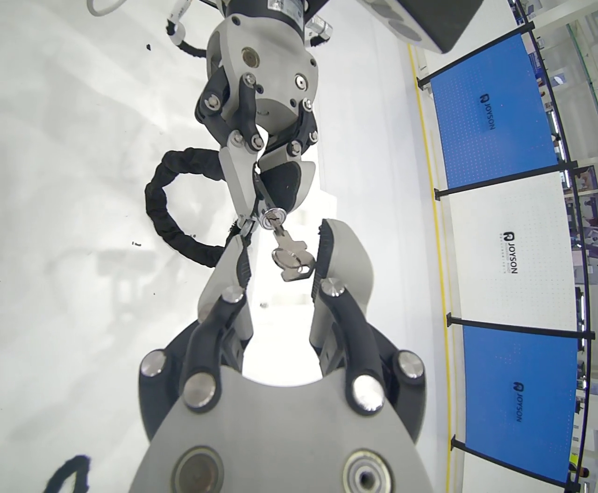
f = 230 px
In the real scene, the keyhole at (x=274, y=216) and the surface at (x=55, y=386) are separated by 36.3 cm, point to point.
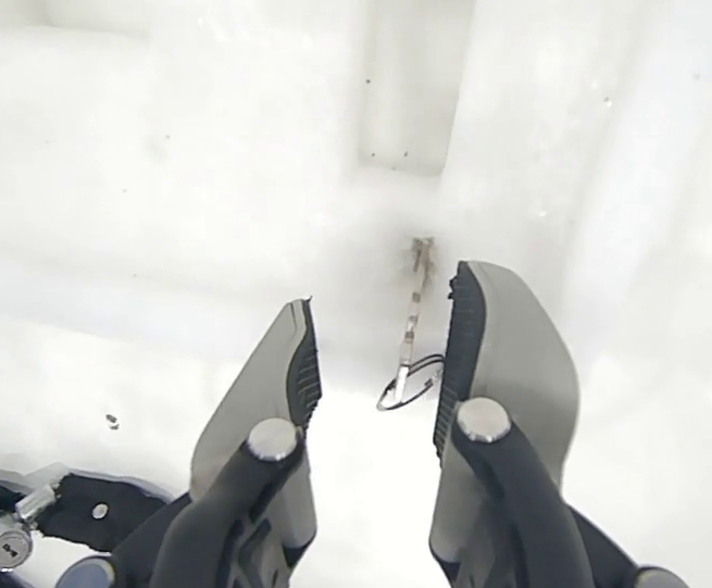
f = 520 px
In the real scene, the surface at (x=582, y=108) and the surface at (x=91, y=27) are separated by 12.7 cm, point to point.
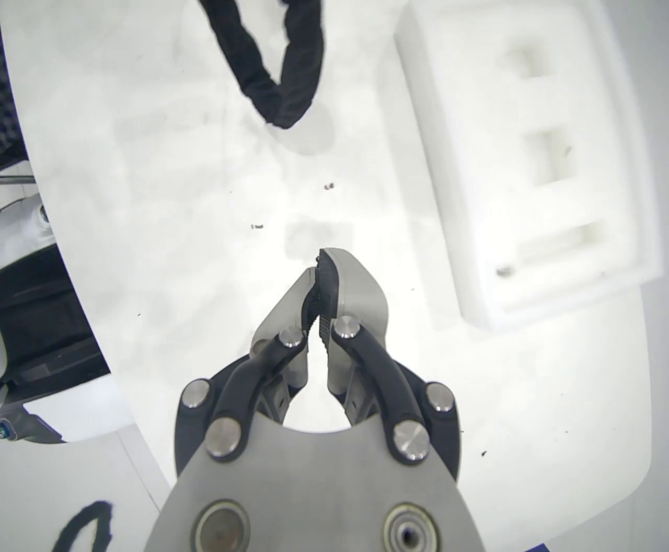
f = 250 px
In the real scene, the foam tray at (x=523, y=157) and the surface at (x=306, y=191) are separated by 20.7 cm, point to point.
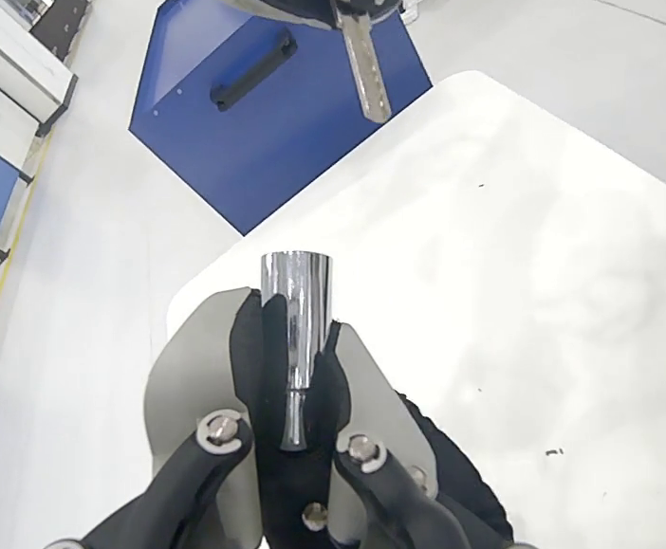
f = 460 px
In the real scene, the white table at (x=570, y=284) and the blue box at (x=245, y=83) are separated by 49.7 cm, point to point.
